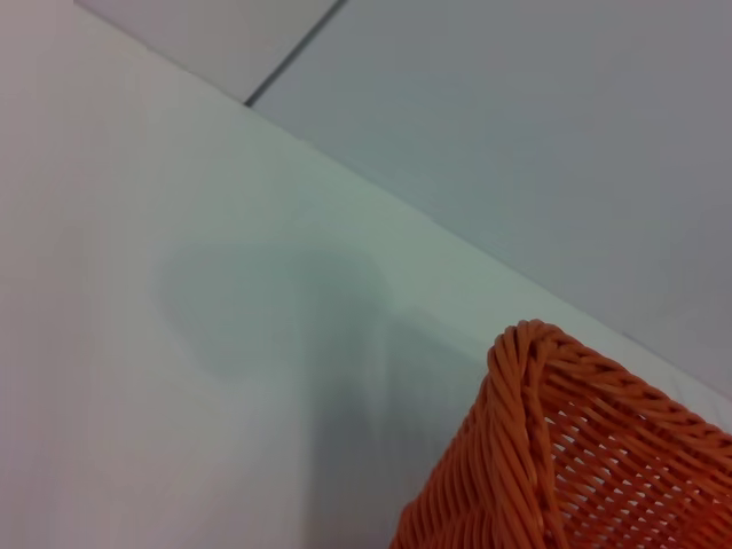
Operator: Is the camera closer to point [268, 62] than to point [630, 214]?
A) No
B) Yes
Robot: B) Yes
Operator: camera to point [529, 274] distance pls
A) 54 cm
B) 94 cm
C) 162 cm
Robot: A) 54 cm
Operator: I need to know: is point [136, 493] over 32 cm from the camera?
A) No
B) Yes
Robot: A) No
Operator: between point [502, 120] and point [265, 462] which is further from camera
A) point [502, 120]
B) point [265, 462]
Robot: A) point [502, 120]
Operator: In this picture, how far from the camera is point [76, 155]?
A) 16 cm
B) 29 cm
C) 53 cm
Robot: B) 29 cm
